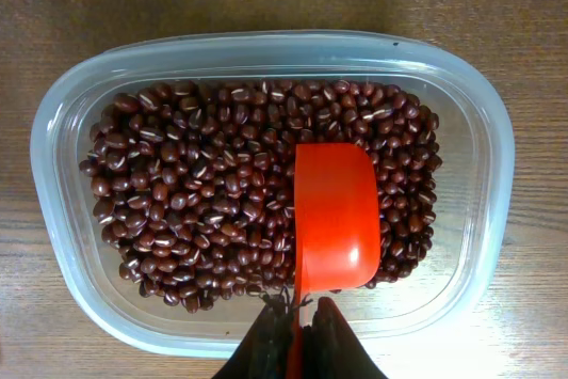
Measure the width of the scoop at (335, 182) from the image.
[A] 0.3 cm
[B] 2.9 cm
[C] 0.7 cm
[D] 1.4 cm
[B] 2.9 cm
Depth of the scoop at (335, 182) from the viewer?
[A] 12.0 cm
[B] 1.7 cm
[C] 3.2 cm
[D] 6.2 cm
[A] 12.0 cm
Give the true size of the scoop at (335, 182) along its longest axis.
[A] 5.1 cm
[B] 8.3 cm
[A] 5.1 cm
